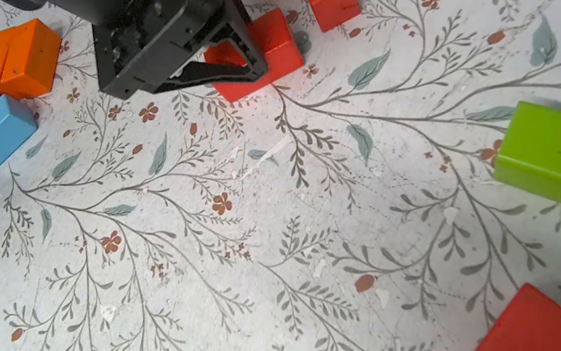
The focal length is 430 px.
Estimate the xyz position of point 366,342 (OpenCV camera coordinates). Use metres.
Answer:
(0.043, 0.078, 0.219)

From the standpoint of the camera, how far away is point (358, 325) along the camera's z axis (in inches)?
8.80

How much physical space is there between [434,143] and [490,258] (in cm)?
6.3

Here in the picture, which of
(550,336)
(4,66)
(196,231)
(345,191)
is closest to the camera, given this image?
(550,336)

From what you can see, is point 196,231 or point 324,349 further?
point 196,231

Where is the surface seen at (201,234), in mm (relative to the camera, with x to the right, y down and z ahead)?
(-51, 35, 276)

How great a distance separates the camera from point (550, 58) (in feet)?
0.760

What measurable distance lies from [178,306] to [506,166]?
0.196 m

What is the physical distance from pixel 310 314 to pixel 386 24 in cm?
17.6

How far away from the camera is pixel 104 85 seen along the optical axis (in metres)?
0.220

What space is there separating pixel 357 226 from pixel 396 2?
5.64 inches

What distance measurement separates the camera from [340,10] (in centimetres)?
28.0

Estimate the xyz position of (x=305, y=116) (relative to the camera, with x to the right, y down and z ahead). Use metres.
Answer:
(0.016, -0.037, 0.278)

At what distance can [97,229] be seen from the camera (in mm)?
310

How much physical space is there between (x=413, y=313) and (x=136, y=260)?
0.178 m

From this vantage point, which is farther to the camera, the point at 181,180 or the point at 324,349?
the point at 181,180

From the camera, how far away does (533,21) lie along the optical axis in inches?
9.55

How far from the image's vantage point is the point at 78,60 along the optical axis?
38.8 centimetres

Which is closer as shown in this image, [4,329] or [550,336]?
[550,336]

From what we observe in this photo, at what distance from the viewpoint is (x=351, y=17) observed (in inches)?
11.38

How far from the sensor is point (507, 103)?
0.764 feet

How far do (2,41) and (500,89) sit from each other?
1.375ft

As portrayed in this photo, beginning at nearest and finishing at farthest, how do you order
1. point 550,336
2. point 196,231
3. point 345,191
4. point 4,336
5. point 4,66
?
point 550,336
point 345,191
point 196,231
point 4,336
point 4,66
